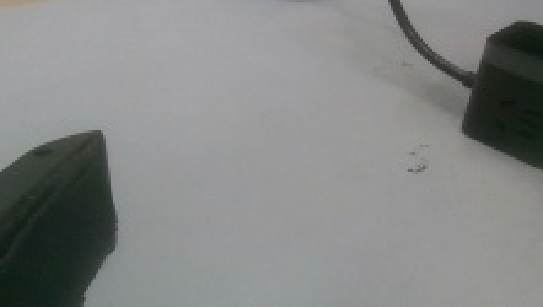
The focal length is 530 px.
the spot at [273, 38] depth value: 0.387 meters
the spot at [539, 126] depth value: 0.263 meters
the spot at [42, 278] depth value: 0.070 meters
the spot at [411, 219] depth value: 0.233 meters
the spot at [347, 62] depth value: 0.364 meters
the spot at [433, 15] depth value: 0.467 meters
